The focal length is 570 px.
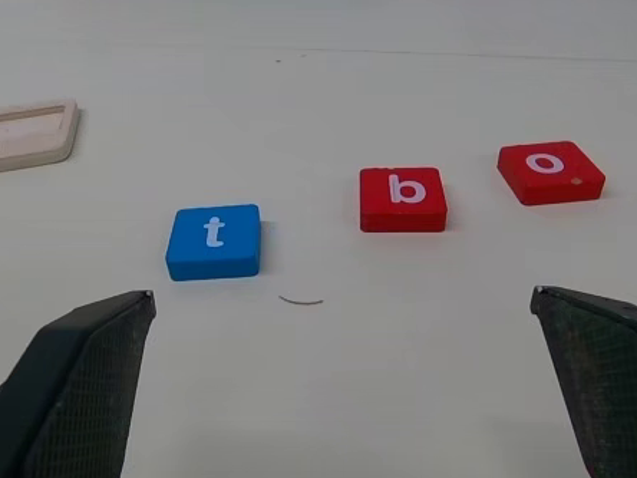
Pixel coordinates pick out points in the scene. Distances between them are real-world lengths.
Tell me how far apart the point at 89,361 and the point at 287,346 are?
0.332 feet

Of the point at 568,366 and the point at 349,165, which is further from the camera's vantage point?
the point at 349,165

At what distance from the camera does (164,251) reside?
8.16 inches

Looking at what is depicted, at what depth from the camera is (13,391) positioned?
0.063 m

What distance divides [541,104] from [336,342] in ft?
0.618

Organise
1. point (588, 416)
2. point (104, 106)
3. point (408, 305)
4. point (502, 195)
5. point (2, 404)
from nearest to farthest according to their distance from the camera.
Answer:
1. point (2, 404)
2. point (588, 416)
3. point (408, 305)
4. point (502, 195)
5. point (104, 106)

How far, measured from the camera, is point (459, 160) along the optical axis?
0.825ft

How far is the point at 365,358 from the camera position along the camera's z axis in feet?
0.539

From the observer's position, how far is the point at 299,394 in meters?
0.152

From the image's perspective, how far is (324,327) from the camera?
17.5cm

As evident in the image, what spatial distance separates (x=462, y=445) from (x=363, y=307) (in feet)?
0.192

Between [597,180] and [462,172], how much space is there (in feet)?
0.167

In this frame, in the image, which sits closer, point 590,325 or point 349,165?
point 590,325

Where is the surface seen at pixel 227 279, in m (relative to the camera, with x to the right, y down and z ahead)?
(-0.032, 0.014, 0.194)

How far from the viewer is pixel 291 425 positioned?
0.141m

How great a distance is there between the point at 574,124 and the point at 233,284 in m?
0.184

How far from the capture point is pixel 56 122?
0.290 meters

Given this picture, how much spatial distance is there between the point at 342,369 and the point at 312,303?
0.030 metres

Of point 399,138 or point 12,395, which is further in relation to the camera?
point 399,138

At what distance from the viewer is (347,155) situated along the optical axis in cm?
25.6

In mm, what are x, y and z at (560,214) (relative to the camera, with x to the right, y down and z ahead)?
(91, -9, 219)

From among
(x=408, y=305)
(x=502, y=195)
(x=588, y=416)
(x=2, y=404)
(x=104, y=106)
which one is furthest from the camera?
(x=104, y=106)

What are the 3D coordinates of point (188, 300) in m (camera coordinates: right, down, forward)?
(-0.043, 0.021, 0.186)
